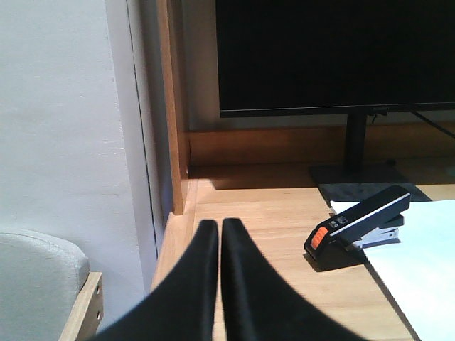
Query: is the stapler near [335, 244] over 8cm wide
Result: No.
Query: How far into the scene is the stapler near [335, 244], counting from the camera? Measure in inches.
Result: 17.6in.
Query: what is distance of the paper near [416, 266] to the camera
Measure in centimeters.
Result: 43.5cm.
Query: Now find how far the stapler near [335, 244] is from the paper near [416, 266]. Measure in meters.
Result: 0.098m.
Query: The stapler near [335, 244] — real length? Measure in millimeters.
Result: 141mm.
